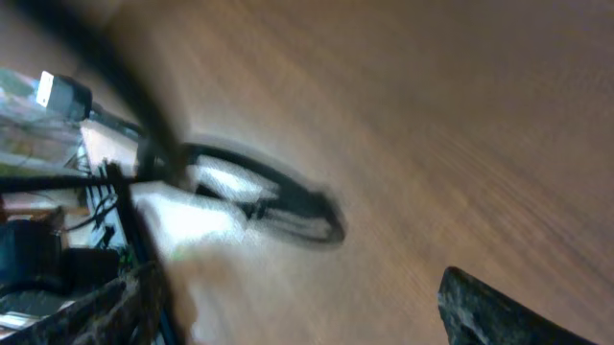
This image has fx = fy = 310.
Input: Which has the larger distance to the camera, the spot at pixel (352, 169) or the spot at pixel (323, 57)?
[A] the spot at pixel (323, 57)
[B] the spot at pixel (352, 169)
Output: [A] the spot at pixel (323, 57)
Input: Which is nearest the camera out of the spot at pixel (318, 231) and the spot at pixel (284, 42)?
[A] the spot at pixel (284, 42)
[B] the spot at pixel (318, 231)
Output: [B] the spot at pixel (318, 231)
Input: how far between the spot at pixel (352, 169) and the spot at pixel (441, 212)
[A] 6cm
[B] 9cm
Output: [B] 9cm
